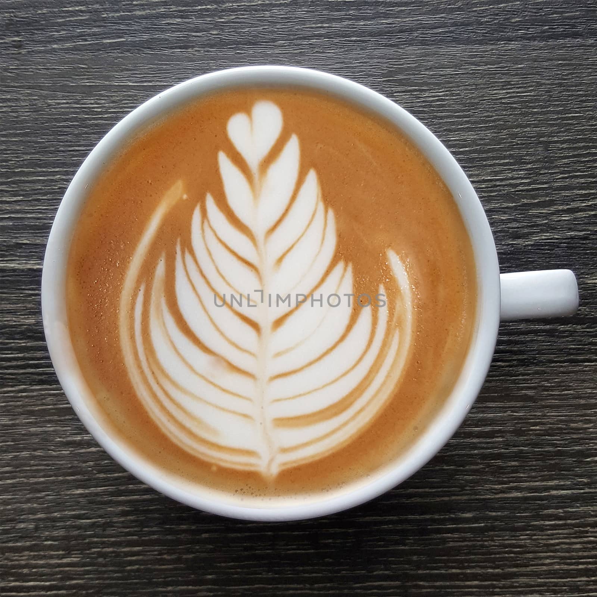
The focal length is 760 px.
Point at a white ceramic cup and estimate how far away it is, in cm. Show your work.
Pixel: (475, 220)
Edge pixels: (45, 267), (575, 306)
Size in the image = sqrt((575 - 45)**2 + (306 - 267)**2) = 531 px
Physical size ~ 12.7 cm
Distance = focal length * physical size / size in the image = 760 * 12.7 / 531 = 18.2 cm
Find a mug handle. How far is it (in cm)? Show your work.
Pixel: (538, 294)
Edge pixels: (501, 298), (578, 291)
Size in the image = sqrt((578 - 501)**2 + (298 - 291)**2) = 77 px
Physical size ~ 1.9 cm
Distance = focal length * physical size / size in the image = 760 * 1.9 / 77 = 18.8 cm
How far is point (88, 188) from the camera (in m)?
0.18
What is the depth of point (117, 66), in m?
0.22
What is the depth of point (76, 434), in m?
0.21
